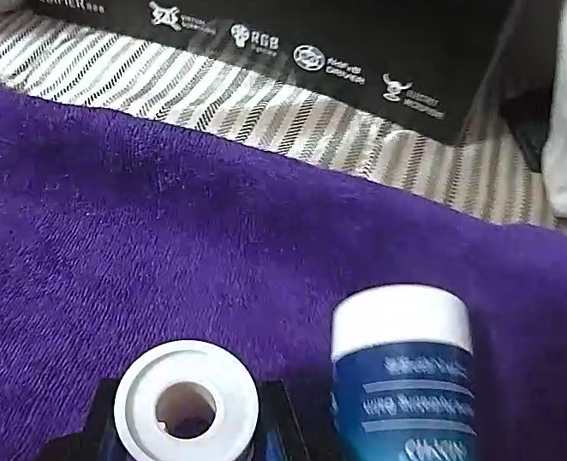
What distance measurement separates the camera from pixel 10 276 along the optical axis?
0.148 meters

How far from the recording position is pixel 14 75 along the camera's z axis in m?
0.208

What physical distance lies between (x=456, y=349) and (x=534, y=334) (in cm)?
3.4

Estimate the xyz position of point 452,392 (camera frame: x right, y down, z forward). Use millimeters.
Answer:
(38, 35, 109)

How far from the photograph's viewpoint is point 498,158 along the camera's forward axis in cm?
20.6

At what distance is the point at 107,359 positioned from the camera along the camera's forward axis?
0.138m

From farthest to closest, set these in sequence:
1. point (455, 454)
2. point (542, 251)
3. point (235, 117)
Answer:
point (235, 117) > point (542, 251) > point (455, 454)

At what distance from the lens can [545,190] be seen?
19.8 cm

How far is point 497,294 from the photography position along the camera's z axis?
0.135 meters

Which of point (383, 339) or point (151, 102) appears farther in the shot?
point (151, 102)

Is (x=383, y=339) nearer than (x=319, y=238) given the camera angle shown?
Yes

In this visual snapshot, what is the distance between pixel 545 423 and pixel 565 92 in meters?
0.109

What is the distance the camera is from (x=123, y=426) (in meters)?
0.093

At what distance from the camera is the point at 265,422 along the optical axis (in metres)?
0.102

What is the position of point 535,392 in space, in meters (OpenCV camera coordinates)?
(0.072, 0.043, 0.131)

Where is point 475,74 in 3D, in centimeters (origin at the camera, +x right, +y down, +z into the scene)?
(7.0, -5.5, 17.5)

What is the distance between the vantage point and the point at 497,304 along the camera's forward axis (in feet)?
0.446

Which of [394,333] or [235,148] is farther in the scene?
[235,148]

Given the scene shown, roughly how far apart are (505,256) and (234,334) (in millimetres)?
78

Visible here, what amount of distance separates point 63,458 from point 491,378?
0.113 meters

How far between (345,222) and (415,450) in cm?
6.2

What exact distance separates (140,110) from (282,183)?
0.089m

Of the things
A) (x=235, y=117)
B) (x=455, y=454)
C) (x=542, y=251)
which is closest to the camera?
(x=455, y=454)
